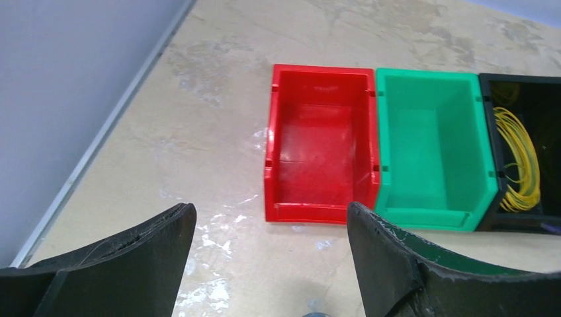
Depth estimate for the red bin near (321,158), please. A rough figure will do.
0.38 m

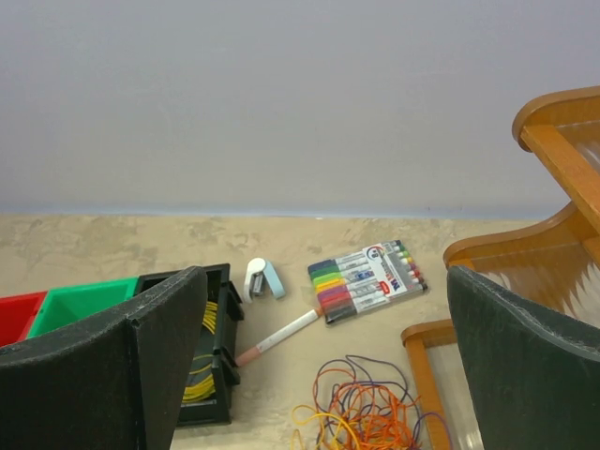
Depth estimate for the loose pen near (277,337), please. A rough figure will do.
0.52 m

